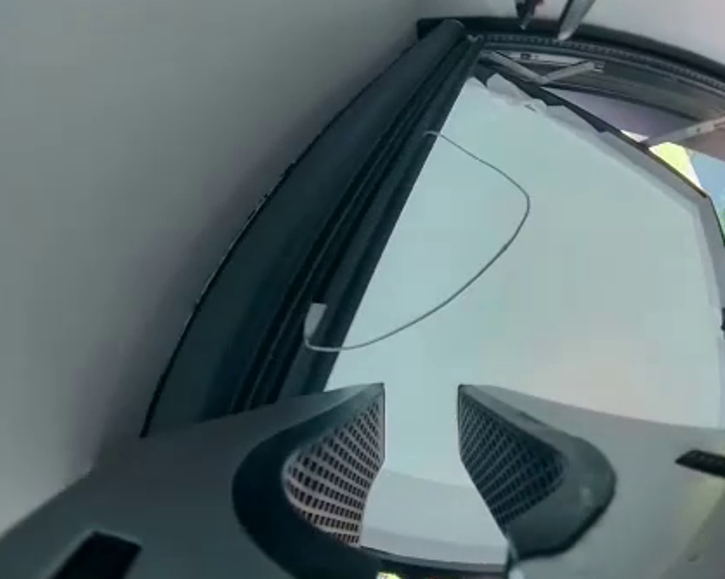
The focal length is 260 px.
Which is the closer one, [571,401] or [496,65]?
[571,401]

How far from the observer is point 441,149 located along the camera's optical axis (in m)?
0.39

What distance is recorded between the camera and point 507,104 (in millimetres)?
425

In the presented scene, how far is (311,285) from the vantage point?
0.20m

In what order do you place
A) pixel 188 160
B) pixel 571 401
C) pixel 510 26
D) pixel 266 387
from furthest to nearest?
pixel 510 26
pixel 571 401
pixel 188 160
pixel 266 387

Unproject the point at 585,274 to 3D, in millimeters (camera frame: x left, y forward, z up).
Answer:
(-325, 299, 13)

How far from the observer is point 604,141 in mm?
370

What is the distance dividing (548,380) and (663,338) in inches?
9.99

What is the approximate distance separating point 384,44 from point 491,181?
0.34m

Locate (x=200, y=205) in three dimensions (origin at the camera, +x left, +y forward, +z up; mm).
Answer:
(163, 242, 77)

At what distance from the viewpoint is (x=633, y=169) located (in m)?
0.36

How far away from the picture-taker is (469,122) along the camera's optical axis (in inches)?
16.11

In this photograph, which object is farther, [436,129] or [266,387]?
[436,129]

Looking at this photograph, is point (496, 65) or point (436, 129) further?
point (496, 65)

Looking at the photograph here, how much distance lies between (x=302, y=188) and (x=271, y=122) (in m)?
0.13

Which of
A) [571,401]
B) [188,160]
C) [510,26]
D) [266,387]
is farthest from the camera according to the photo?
[510,26]

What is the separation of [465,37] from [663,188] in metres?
0.60

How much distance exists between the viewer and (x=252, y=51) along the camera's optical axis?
8.28 inches

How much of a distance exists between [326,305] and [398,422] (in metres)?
0.15

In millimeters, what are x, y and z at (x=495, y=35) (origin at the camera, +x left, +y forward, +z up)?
(-244, 340, 520)

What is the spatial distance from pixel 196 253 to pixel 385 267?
0.21 m

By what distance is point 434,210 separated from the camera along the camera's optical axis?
1.134 ft

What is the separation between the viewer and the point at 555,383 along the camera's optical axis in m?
0.26
